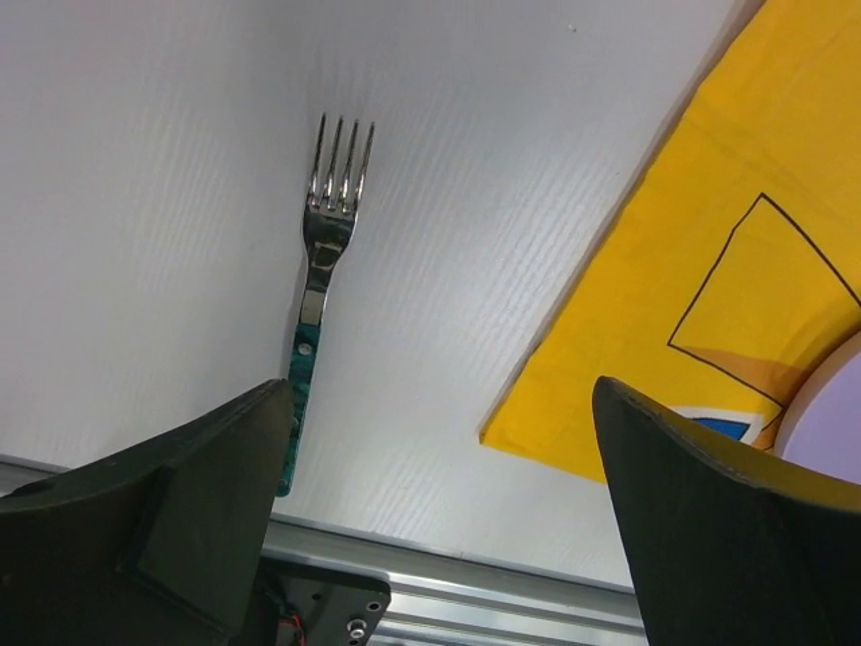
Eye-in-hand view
Input: Hey, can you tell whether the fork at (330, 205) is left or right of the gripper in this picture? Return JSON.
Output: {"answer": "left"}
Input: Direction check: does moving the fork at (330, 205) to the yellow cloth at (719, 288) mean going left or right in the image? Return JSON.
Output: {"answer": "right"}
Input: Does a 7.7 cm forward stroke of the gripper carry the fingertips past the fork at (330, 205)? Return JSON.
Output: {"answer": false}
